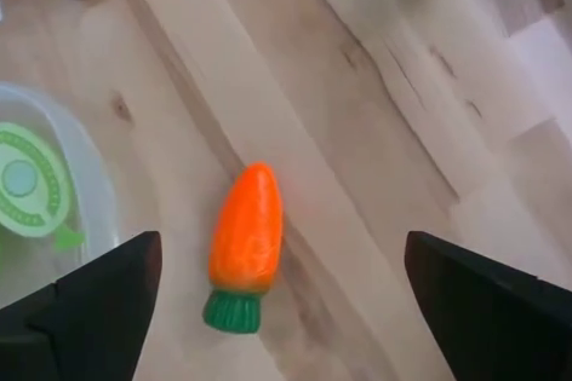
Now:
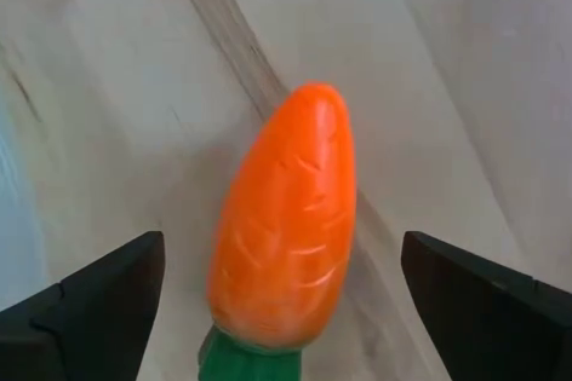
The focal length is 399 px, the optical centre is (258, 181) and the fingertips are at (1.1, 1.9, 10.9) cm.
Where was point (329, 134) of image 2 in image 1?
[265, 186]
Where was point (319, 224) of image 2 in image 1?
[261, 227]
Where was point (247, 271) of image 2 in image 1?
[227, 251]
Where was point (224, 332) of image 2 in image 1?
[219, 286]
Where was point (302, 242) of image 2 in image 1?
[253, 235]
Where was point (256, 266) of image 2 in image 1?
[231, 249]
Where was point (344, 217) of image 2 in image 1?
[275, 223]
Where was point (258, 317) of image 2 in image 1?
[233, 272]
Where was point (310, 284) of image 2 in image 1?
[258, 256]
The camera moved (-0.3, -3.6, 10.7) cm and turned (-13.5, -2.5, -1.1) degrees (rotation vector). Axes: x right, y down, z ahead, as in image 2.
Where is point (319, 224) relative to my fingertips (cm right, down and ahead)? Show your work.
Same point in image 1: (261, 227)
Lens distortion: small
Without the rotation = (261, 227) rotated by (13.5, 2.5, 1.1) degrees = (279, 133)
Parallax in y = 133 - 224 = -91 px
Pixels from centre = 133 - 181 = -48 px
Depth = (focal length * move down - pixels from centre * move ahead) / parallax = (399 * (-3.6) - (-48) * 10.7) / (-91) = (-1436.4 - (-513.6)) / (-91) = -922.8 / (-91) = 10.1 cm
Right of the camera = (x - centre x) * depth / focal length = (319 - 258) * 10.1 / 399 = 1.5 cm
Down from the camera = (y - centre y) * depth / focal length = (224 - 181) * 10.1 / 399 = 1.1 cm
Offset = (right, down, depth) - fingertips = (1.5, 1.1, 10.1) - (1.1, 1.9, 10.9) = (0.4, -0.8, -0.8) cm
Between the fingers? yes
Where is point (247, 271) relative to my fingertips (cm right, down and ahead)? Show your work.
Same point in image 1: (227, 251)
Lens distortion: small
Without the rotation = (227, 251) rotated by (13.5, 2.5, 1.1) degrees = (244, 156)
Parallax in y = 156 - 271 = -115 px
Pixels from centre = 156 - 181 = -25 px
Depth = (focal length * move down - pixels from centre * move ahead) / parallax = (399 * (-3.6) - (-25) * 10.7) / (-115) = (-1436.4 - (-267.5)) / (-115) = -1168.9 / (-115) = 10.2 cm
Right of the camera = (x - centre x) * depth / focal length = (247 - 258) * 10.2 / 399 = -0.3 cm
Down from the camera = (y - centre y) * depth / focal length = (271 - 181) * 10.2 / 399 = 2.3 cm
Offset = (right, down, depth) - fingertips = (-0.3, 2.3, 10.2) - (1.1, 1.9, 10.9) = (-1.4, 0.4, -0.7) cm
Between the fingers? yes
